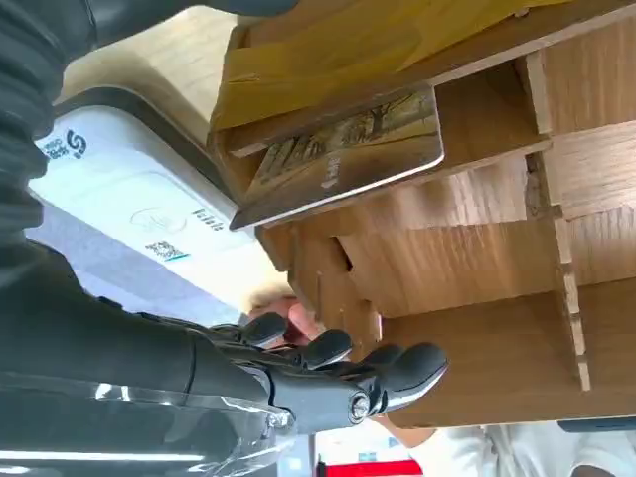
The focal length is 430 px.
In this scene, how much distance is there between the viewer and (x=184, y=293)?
2.54 meters

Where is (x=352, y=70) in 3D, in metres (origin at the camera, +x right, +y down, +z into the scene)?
(0.011, -0.053, 0.134)

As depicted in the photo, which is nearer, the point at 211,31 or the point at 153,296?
the point at 211,31

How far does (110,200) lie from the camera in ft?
0.78

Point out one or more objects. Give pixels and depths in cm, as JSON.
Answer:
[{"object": "wooden box", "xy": [606, 249], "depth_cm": 19.0}]

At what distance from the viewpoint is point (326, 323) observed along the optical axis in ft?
0.64

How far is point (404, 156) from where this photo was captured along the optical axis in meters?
0.09

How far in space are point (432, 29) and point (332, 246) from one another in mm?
120

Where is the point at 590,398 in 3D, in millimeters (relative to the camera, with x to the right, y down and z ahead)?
(121, 71, 184)

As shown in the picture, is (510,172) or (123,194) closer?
(510,172)

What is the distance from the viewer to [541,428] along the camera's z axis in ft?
2.35

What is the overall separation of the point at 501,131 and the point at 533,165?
0.091 feet

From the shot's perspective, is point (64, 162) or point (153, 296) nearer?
point (64, 162)

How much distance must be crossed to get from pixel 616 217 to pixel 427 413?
5.00 inches

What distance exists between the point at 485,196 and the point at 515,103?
1.63 inches

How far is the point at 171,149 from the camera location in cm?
21.5

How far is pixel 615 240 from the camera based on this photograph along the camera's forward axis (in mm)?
186

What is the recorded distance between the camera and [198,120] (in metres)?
0.23
